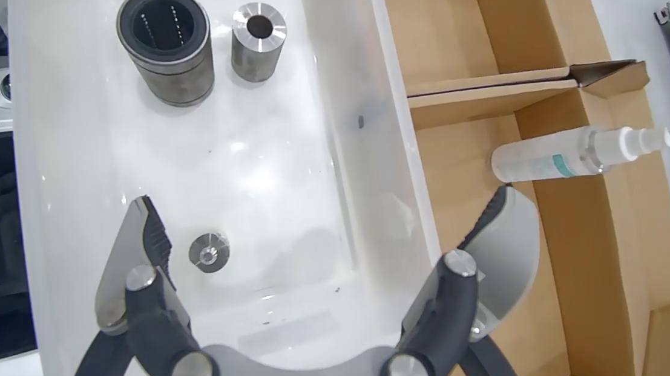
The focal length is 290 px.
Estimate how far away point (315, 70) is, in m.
0.264
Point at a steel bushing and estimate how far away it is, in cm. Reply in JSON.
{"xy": [258, 33], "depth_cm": 21.1}
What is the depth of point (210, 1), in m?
0.248
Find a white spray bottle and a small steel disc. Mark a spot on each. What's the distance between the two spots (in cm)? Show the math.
White spray bottle: pixel (558, 158), depth ~ 22.8 cm
Small steel disc: pixel (210, 251), depth ~ 22.2 cm
Gap across the image ~ 29.4 cm
Depth gap = 22.8 - 22.2 = 0.6 cm
Distance = sqrt(gap across the image**2 + depth gap**2) = sqrt(29.4**2 + 0.6**2) = 29.4 cm
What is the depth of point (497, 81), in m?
0.230
